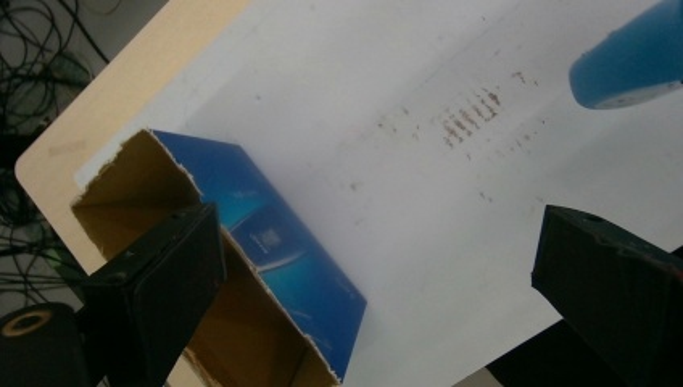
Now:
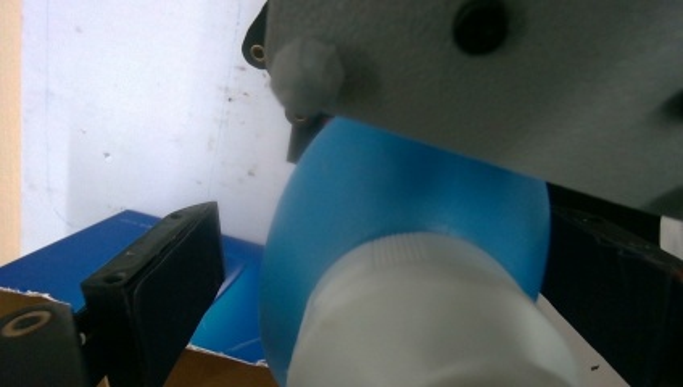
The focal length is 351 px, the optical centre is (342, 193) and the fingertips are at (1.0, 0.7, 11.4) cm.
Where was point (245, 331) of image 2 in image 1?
[300, 303]
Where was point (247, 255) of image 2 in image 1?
[308, 246]
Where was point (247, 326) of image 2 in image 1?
[302, 299]
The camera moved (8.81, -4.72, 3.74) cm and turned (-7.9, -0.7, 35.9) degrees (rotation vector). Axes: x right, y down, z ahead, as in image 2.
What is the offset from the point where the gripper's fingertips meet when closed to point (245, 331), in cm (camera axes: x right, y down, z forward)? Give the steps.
Same point in image 1: (300, 303)
Lens distortion: small
Corrected for the turn = (300, 303) rotated by (7.9, 0.7, -35.9) degrees = (361, 257)
Disparity in x = 361 - 245 = 116 px
Pixels from centre = 361 - 342 = 19 px
Depth = (focal length * move right - pixels from centre * move ahead) / disparity = (351 * 8.81 - 19 * 3.74) / 116 = (3092.31 - 71.06) / 116 = 3021.25 / 116 = 26.0 cm
Right of the camera = (x - centre x) * depth / focal length = (245 - 342) * 26.0 / 351 = -7.2 cm
Down from the camera = (y - centre y) * depth / focal length = (331 - 193) * 26.0 / 351 = 10.2 cm
From the fingertips = (right, down, depth) - fingertips = (-7.2, 10.2, 26.0) - (1.0, 0.7, 11.4) = (-8.2, 9.5, 14.6) cm
Between the fingers? no
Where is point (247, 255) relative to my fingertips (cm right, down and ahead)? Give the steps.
Same point in image 1: (308, 246)
Lens distortion: small
Corrected for the turn = (308, 246) rotated by (7.9, 0.7, -35.9) degrees = (335, 209)
Disparity in x = 335 - 247 = 88 px
Pixels from centre = 335 - 342 = -7 px
Depth = (focal length * move right - pixels from centre * move ahead) / disparity = (351 * 8.81 - (-7) * 3.74) / 88 = (3092.31 - (-26.18)) / 88 = 3118.49 / 88 = 35.4 cm
Right of the camera = (x - centre x) * depth / focal length = (247 - 342) * 35.4 / 351 = -9.6 cm
Down from the camera = (y - centre y) * depth / focal length = (255 - 193) * 35.4 / 351 = 6.3 cm
From the fingertips = (right, down, depth) - fingertips = (-9.6, 6.3, 35.4) - (1.0, 0.7, 11.4) = (-10.6, 5.6, 24.0) cm
Between the fingers? no
